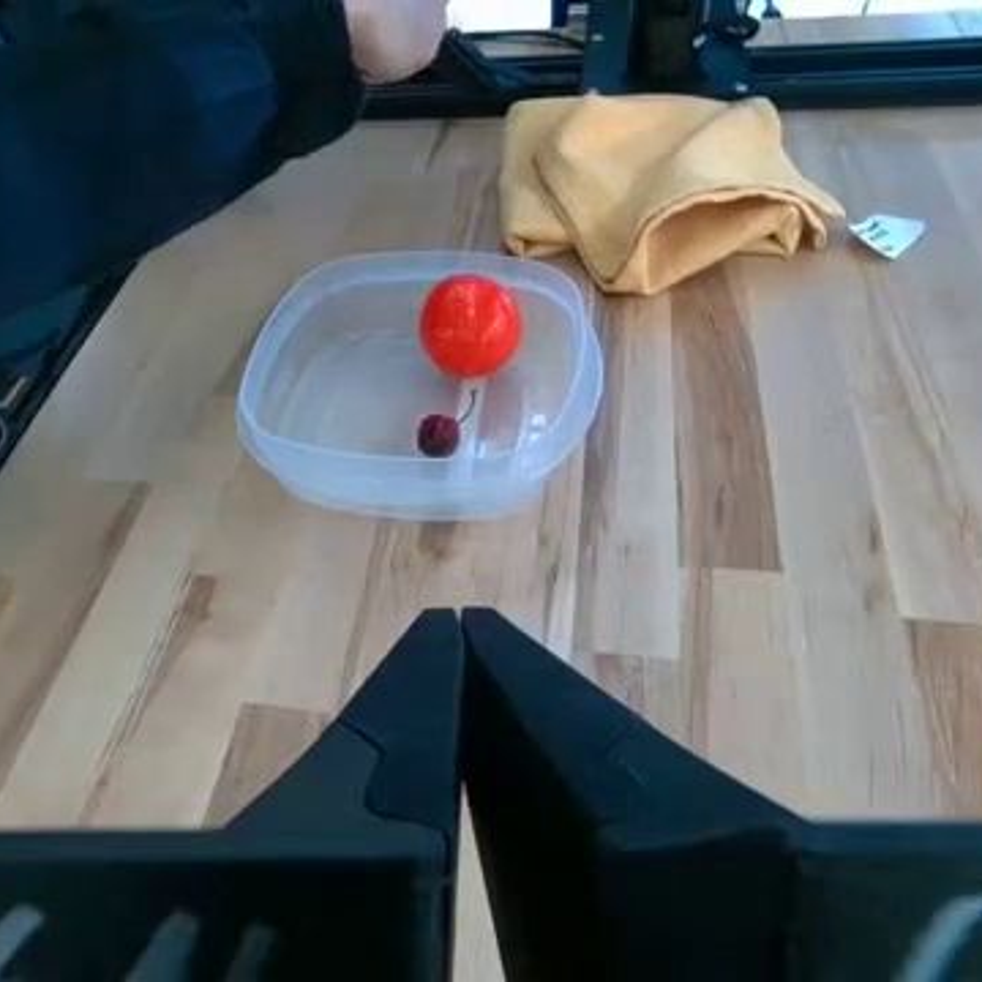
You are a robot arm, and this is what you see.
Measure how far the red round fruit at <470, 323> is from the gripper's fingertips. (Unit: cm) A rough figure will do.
36 cm
